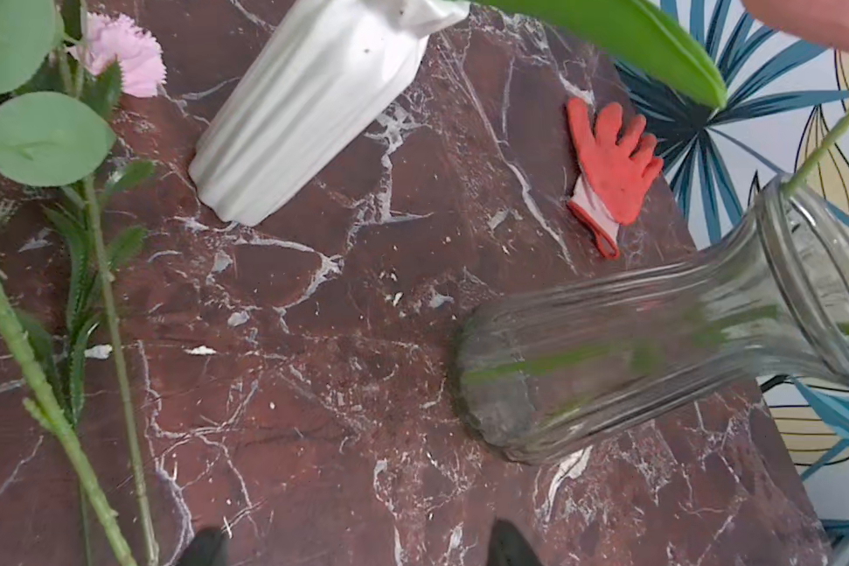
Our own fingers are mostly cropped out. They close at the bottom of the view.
To get the tool pointing straight at the white vase, which way do I go and by how much? In inches, please.
Answer:
0.3 inches left, 1.2 inches up
The stem at column 103, row 256, left of the hand or right of it?
Answer:
left
What's the approach-axis offset to the white vase from the fingertips? In inches, please.
Answer:
7.1 inches
In gripper-forward terms, how far away is the stem at column 103, row 256 from the tips? In inches, please.
Answer:
6.5 inches
